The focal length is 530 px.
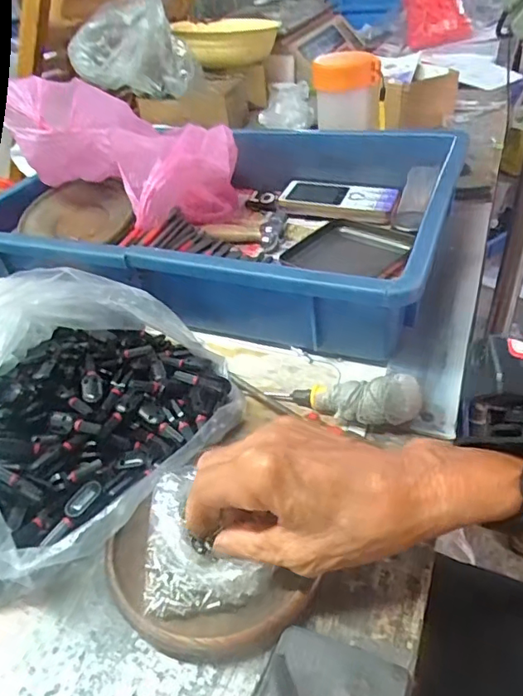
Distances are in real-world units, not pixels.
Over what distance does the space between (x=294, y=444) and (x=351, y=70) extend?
51.1 cm

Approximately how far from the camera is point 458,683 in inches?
11.61

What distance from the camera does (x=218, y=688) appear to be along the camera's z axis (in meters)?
0.236

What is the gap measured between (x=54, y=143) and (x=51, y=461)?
11.31 inches

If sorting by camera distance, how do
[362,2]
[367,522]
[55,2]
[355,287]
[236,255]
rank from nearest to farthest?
[367,522], [355,287], [236,255], [55,2], [362,2]

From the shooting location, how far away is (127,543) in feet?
0.930

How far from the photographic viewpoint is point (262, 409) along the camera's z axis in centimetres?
36.9

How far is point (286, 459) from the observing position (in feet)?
0.747

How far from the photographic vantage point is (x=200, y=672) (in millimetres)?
242

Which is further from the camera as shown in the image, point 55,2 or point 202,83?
point 55,2

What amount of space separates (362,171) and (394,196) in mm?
49

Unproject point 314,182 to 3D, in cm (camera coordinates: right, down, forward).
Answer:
(6.0, -18.6, 59.6)

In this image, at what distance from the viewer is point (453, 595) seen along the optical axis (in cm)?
31.2

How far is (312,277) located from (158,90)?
1.872 ft

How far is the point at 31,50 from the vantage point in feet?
2.875

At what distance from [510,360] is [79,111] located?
1.387 ft

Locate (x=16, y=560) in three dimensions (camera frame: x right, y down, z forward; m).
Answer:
(-0.123, 0.106, 0.264)

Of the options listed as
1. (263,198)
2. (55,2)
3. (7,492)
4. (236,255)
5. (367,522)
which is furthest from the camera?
(55,2)

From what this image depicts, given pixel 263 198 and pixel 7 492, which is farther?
pixel 263 198

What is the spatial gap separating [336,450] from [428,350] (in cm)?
17.9

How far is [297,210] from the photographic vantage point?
563 mm

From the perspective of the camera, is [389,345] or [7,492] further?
[389,345]

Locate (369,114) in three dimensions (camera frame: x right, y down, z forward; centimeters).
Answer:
(12.8, -27.6, 62.9)
